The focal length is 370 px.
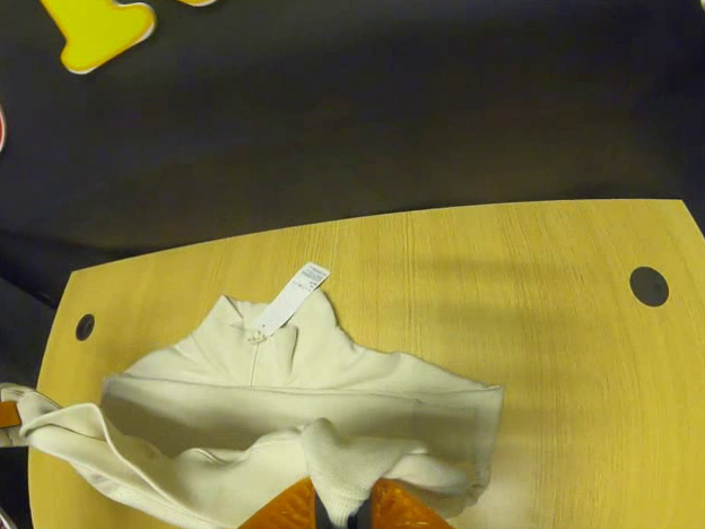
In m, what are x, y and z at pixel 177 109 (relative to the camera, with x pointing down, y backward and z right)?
(-0.189, -0.313, -0.176)

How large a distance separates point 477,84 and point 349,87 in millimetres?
116

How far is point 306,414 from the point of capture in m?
0.341

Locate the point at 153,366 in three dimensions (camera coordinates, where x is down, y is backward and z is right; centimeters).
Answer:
(15.1, -42.2, -27.3)

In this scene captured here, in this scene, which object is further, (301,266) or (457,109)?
(301,266)

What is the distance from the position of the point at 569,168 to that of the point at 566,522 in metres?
0.443

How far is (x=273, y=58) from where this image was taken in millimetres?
262

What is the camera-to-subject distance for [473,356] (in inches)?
13.65

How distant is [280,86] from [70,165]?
12.28 inches

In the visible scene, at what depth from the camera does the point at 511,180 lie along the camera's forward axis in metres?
0.409

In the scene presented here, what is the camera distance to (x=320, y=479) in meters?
0.109

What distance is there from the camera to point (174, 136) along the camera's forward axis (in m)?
0.348

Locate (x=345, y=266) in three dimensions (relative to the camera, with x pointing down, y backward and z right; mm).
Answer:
(2, -456, -9)

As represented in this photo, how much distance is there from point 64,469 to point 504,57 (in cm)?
84.7

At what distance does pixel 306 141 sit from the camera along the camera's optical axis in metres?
0.368

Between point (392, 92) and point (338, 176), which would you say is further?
point (338, 176)

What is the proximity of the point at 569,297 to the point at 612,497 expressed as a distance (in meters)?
0.254

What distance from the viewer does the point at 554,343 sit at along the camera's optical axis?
0.331 m

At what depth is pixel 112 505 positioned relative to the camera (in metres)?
0.311

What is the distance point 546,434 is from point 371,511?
0.273 meters

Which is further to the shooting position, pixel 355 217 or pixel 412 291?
pixel 355 217
